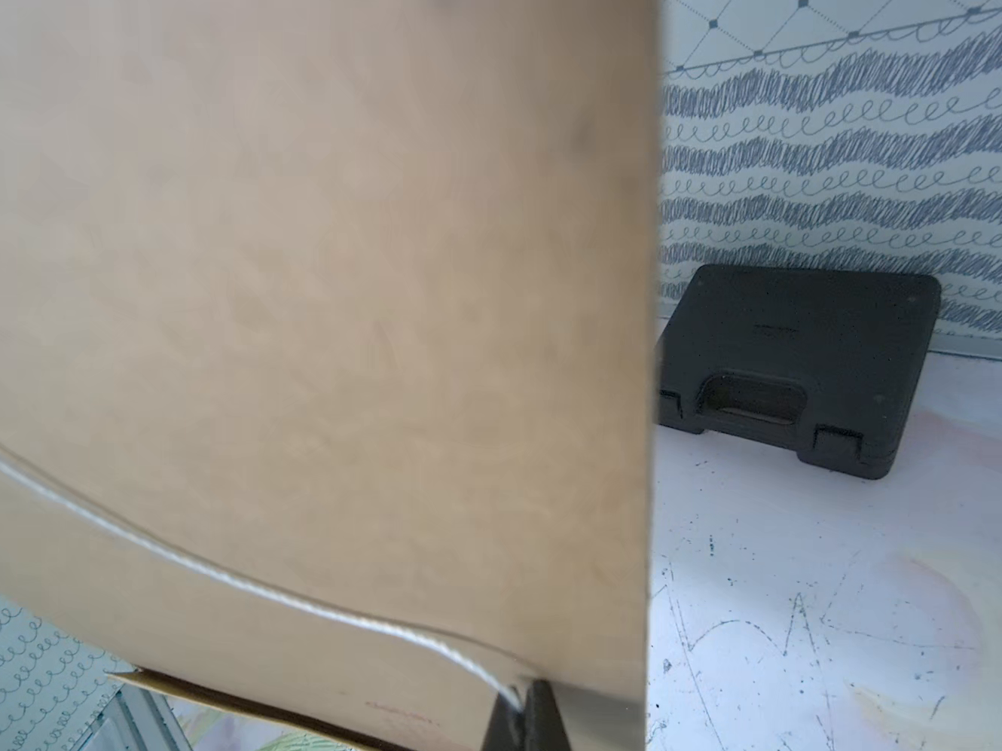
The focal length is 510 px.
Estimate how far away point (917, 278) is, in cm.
46.9
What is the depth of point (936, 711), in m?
0.348
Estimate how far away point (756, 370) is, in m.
0.484
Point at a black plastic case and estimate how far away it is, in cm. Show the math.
Location: (795, 360)
Edge pixels: (768, 443), (814, 269)
Size in pixels = sqrt((814 - 768)^2 + (443 - 269)^2) = 180 px
True size ≈ 18.3 cm
Depth = focal length * true size / size in pixels = 510 * 18.3 / 180 = 51.9 cm
